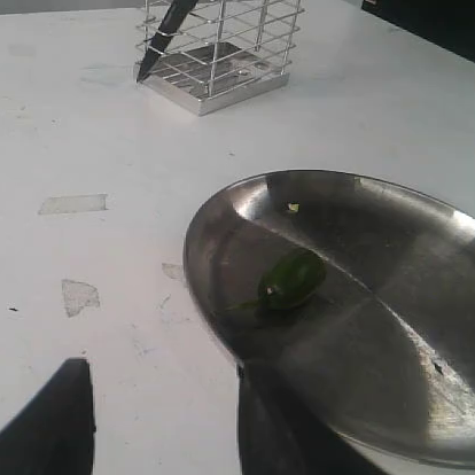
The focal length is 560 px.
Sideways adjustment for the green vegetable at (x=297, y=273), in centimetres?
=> 8.3 cm to the right, more or less.
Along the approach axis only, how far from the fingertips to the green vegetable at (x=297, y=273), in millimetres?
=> Something like 219 mm.
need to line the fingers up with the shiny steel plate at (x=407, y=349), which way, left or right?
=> Easy: right.
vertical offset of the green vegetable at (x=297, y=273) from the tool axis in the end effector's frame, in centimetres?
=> The TCP, moving up or down in the gripper's own frame to center on the green vegetable at (x=297, y=273), needs to go 6.4 cm down.
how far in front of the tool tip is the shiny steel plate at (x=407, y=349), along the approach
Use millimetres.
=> 196 mm from the fingertips.
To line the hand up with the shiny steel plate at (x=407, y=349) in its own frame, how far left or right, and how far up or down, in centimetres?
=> You'd move 14.5 cm to the right and 10.3 cm down.
